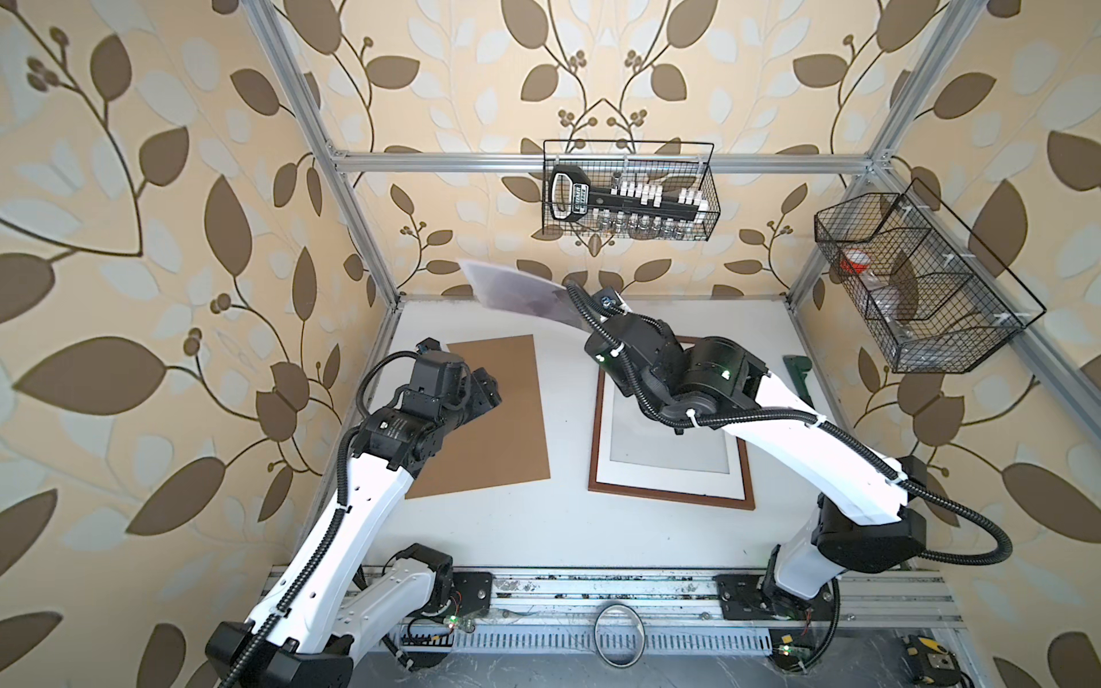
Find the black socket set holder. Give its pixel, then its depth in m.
(573, 194), 0.862 m
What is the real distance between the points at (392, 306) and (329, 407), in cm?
38.8
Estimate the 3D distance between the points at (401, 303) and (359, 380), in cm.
26.2
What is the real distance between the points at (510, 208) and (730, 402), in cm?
80.3
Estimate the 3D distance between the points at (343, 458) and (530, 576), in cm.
48.1
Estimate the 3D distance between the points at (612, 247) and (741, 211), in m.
0.329
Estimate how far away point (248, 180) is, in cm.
72.7
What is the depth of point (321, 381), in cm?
94.1
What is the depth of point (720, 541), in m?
0.840
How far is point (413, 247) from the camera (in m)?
1.133
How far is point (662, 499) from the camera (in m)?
0.869
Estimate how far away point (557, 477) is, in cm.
89.7
